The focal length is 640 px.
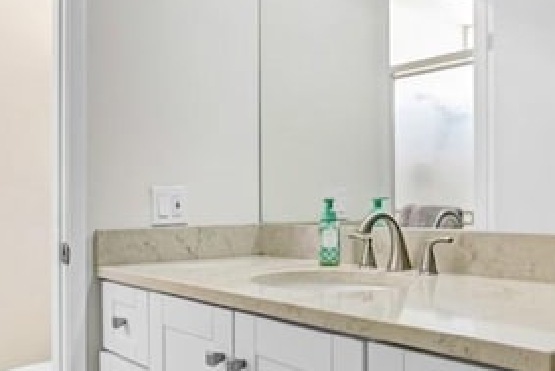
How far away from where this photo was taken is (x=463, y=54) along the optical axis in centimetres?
171

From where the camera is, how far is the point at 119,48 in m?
1.95

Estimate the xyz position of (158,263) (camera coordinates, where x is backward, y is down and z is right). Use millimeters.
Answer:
(-1953, 235, -342)

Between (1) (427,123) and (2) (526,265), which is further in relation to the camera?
(1) (427,123)

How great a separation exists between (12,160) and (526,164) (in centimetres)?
215

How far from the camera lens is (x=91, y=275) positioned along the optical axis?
1.89 meters

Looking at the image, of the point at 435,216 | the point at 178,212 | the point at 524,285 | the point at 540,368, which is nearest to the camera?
the point at 540,368

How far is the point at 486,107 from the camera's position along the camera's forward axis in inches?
64.1

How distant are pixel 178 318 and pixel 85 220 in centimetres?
51

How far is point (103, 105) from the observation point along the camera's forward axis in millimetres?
1918

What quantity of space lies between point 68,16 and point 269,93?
680 mm

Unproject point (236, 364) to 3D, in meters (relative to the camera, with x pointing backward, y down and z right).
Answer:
(-1.31, 0.37, -0.08)

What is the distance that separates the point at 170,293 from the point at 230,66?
919 millimetres

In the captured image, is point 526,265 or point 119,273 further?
point 119,273

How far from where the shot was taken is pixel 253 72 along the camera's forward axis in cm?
225

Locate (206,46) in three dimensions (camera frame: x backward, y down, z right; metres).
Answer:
(-2.14, -0.45, -0.22)

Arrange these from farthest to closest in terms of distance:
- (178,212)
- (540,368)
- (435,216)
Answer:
(178,212)
(435,216)
(540,368)

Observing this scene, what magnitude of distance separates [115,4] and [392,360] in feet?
4.62

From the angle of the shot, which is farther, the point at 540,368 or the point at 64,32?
the point at 64,32

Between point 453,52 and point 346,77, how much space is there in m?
0.44

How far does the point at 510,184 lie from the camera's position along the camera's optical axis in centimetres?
153

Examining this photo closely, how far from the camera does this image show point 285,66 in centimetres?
222

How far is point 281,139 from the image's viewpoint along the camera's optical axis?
2218 mm
